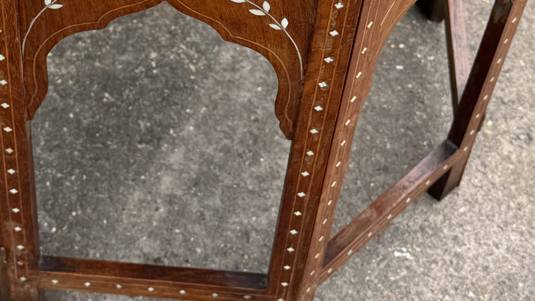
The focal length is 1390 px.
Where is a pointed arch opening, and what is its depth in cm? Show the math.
Position in the image: (160, 146)
Edge pixels: (76, 33), (250, 270)
Span in the image = sqrt((250 - 76)^2 + (270 - 33)^2) = 294 px
True span ≈ 26.2 cm
Distance = focal length * true span / span in the image = 1390 * 26.2 / 294 = 123.9 cm
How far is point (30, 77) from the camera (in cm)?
91.2
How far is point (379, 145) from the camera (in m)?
1.26
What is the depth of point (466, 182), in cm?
124.7
